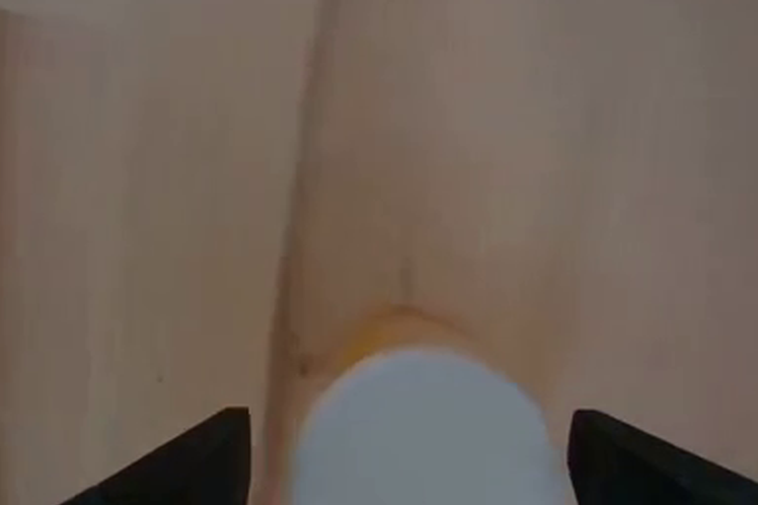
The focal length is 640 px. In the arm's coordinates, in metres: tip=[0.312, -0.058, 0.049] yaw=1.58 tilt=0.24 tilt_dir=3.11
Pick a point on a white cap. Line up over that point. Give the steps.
White cap: pixel (419, 478)
Spot straight below the gripper: (422, 444)
Offset right in the image ≈ -0.002 m
Offset up in the image ≈ -0.003 m
Image right, in the arm's axes = (cos(yaw), sin(yaw)) = (cos(1.58), sin(1.58)) = (-0.009, 1.000)
Image up, in the arm's axes = (-sin(yaw), cos(yaw)) = (-1.000, -0.009)
Move = offset right × image right + offset up × image up = -0.002 × (-0.009, 1.000) + (-0.003) × (-1.000, -0.009) = (0.003, -0.002) m
Goal = tip + move = (0.312, -0.058) + (0.003, -0.002) = (0.315, -0.060) m
Distance to move = √(0.003² + (-0.002)²) = 0.004 m
Lined up already (within 0.02 m)? 0.004 < 0.02, so yes
